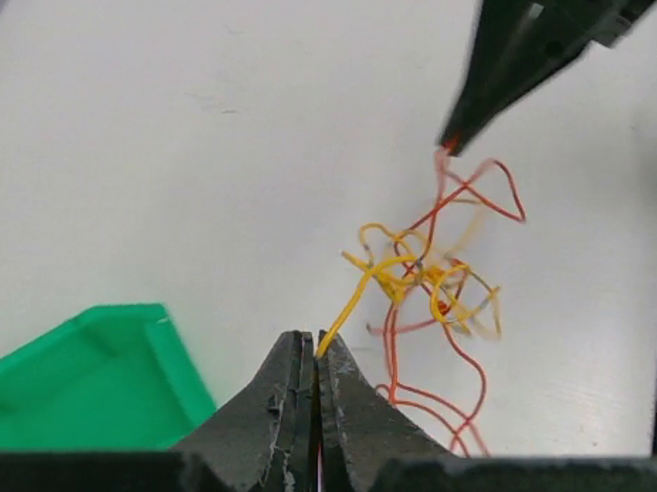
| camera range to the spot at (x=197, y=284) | 52.4 centimetres |
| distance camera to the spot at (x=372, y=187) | 56.0 centimetres |
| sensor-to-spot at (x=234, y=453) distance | 7.5 centimetres |
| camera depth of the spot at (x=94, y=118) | 60.0 centimetres |
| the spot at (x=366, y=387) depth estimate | 10.3 centimetres |
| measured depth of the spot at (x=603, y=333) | 49.9 centimetres |
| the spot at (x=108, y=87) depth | 61.5 centimetres |
